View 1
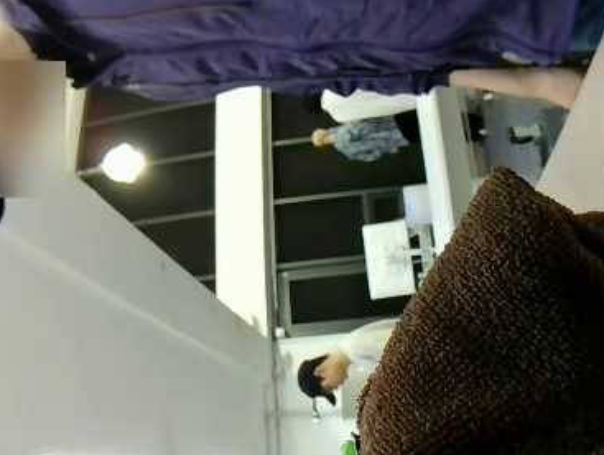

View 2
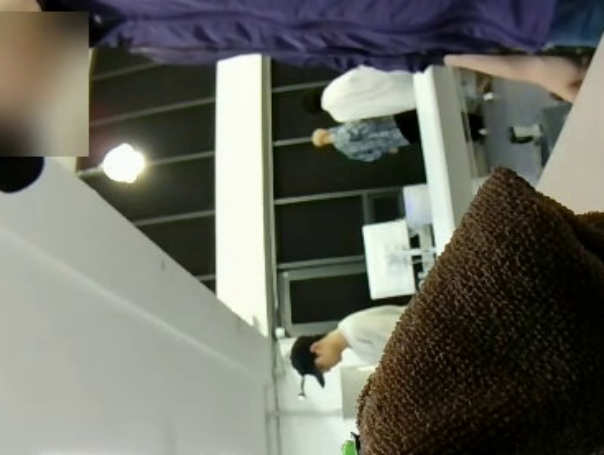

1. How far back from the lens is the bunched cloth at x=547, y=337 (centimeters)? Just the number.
10
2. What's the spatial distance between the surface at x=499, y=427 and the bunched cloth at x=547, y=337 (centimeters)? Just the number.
2
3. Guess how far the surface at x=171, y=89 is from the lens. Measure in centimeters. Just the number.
614
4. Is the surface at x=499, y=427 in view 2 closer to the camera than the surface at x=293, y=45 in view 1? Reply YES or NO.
YES
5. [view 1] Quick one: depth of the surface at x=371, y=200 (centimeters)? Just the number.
621
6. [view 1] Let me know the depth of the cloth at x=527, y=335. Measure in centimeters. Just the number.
10
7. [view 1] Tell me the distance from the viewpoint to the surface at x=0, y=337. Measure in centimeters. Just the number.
225
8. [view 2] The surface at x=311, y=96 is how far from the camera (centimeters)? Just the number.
639
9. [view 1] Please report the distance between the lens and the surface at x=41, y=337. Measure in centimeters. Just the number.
254
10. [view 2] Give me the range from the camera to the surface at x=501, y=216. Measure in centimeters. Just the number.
11
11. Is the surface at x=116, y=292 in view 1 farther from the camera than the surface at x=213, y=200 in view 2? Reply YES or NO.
NO
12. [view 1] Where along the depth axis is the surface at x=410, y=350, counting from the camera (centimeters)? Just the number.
11
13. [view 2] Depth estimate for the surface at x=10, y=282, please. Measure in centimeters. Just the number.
239
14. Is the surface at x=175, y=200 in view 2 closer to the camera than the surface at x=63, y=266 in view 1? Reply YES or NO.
NO
